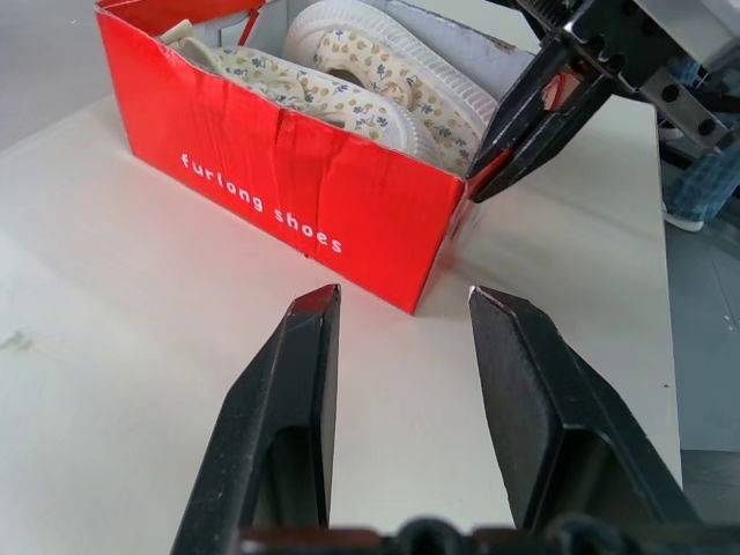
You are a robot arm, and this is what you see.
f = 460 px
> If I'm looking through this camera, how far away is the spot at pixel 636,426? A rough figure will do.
0.06 meters
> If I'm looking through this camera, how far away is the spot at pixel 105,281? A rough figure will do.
0.21 meters
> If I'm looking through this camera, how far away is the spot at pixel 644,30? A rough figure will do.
0.15 meters
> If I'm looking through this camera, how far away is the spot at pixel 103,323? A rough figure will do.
0.20 meters
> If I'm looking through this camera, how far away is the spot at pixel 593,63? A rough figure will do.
0.16 meters
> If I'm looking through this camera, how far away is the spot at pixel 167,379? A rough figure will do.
0.18 meters
